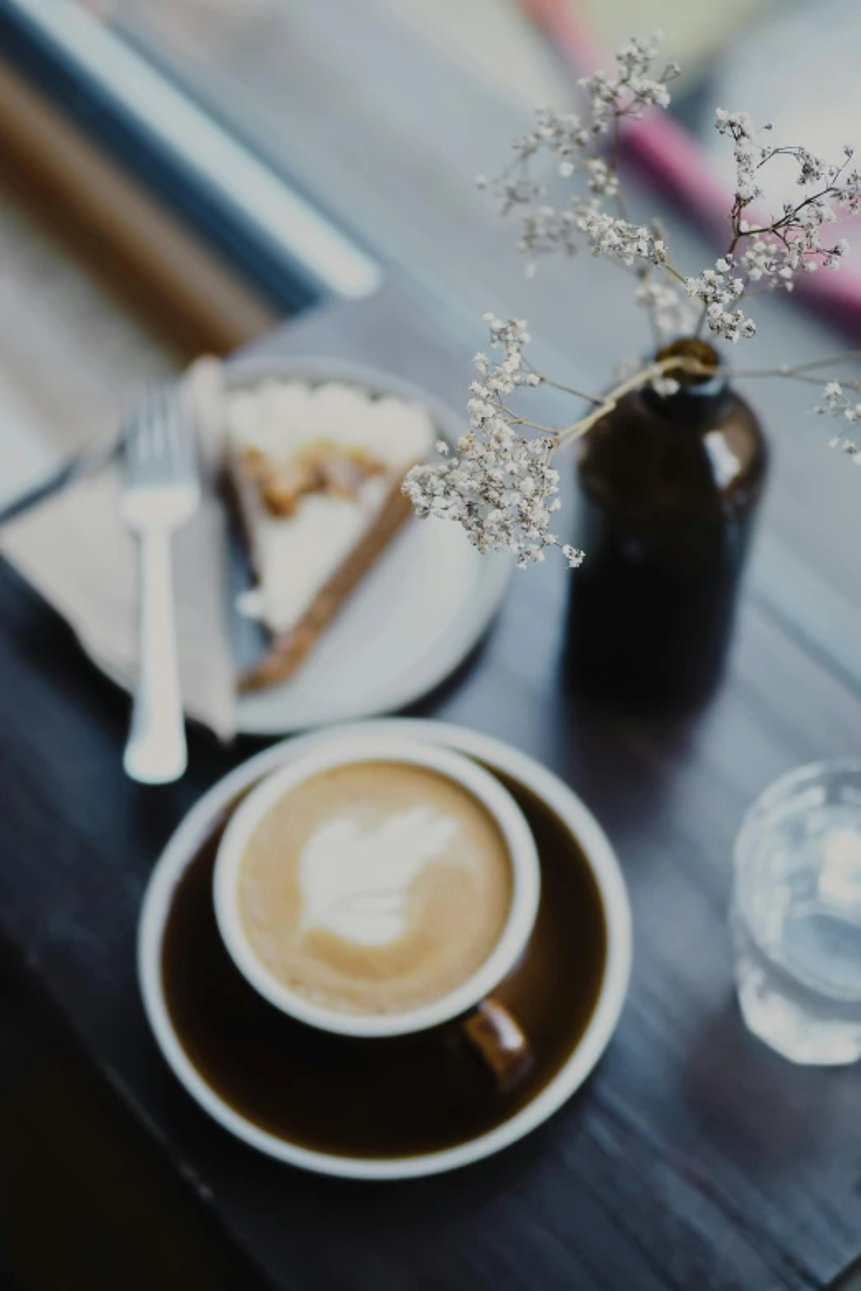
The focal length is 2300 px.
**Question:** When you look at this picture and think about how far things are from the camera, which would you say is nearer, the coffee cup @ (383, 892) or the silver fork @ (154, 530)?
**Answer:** the coffee cup

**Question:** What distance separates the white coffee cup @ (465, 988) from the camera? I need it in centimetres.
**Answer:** around 70.0 centimetres

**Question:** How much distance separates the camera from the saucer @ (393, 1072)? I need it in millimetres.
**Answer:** around 733 millimetres

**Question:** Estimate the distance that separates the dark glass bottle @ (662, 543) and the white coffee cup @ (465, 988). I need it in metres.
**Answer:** around 0.156 metres

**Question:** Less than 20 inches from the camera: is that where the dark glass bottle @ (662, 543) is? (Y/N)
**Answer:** N

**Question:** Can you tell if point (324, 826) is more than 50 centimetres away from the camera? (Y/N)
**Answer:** Y

